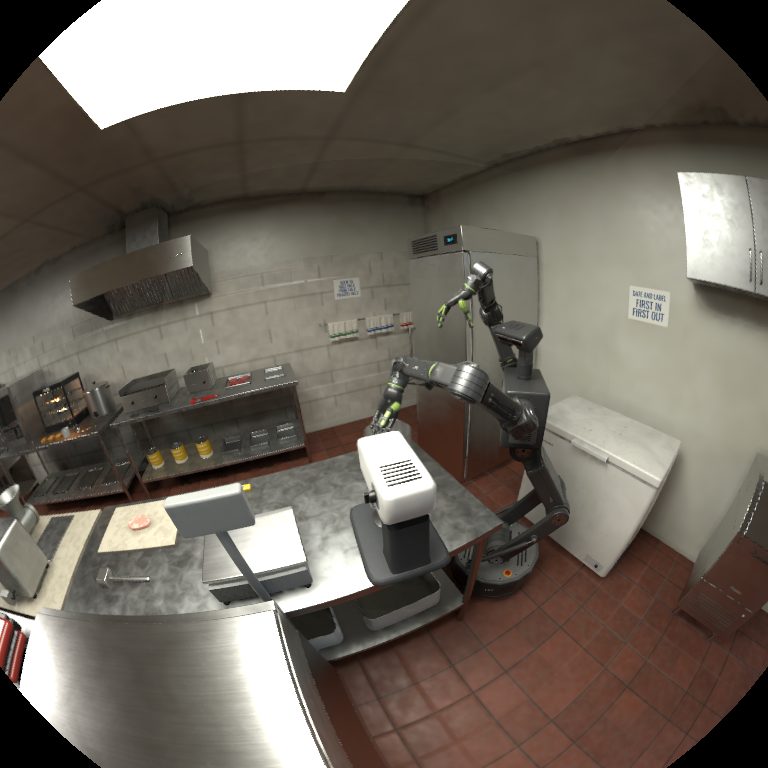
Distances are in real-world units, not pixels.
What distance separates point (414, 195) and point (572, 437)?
3.164 meters

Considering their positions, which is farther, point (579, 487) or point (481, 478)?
point (481, 478)

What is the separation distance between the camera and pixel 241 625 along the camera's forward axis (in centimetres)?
42.3

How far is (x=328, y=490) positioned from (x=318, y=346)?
225.6 centimetres

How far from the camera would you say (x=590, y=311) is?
5.382ft

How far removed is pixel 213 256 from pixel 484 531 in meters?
3.115

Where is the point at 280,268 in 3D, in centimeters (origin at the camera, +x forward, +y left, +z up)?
(268.5, 107.3, 119.7)

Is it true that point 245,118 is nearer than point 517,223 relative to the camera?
Yes

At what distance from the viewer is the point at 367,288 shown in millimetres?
3138

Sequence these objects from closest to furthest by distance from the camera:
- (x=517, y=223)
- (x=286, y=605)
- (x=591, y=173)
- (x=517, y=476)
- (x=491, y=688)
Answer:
1. (x=286, y=605)
2. (x=491, y=688)
3. (x=591, y=173)
4. (x=517, y=223)
5. (x=517, y=476)

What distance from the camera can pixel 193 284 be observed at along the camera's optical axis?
7.380ft

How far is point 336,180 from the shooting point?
2.307 m

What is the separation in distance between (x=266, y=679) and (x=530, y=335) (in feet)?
3.846

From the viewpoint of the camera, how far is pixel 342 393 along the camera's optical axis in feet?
11.140

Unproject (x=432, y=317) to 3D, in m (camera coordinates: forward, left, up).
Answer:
(2.138, -0.371, 0.509)

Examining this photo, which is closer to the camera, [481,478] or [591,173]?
[591,173]

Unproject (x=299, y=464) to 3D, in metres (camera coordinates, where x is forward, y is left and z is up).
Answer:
(2.748, 0.855, -0.815)

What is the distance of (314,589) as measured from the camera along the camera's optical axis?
0.652 meters

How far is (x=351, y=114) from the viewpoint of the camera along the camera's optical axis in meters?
1.160

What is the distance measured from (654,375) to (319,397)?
126.50 inches

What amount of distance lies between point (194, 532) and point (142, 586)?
555 mm

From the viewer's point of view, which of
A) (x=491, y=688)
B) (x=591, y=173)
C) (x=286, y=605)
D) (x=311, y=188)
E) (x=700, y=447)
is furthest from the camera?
(x=311, y=188)

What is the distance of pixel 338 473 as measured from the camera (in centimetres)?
118.0
